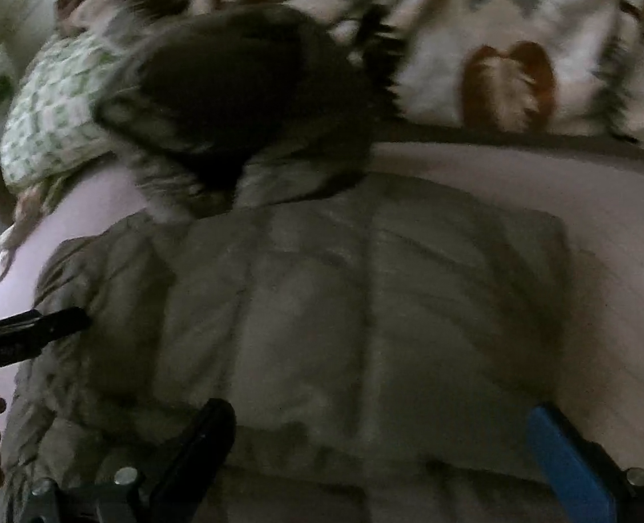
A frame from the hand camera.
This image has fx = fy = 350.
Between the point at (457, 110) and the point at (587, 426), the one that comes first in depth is the point at (587, 426).
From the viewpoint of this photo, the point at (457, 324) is 17.7 cm away.
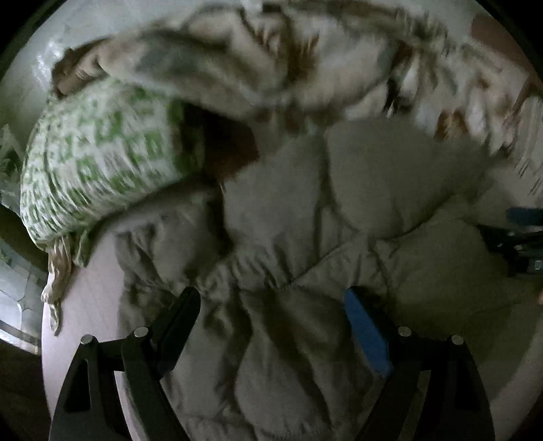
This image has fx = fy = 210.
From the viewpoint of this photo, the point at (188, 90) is 21.9 cm away.
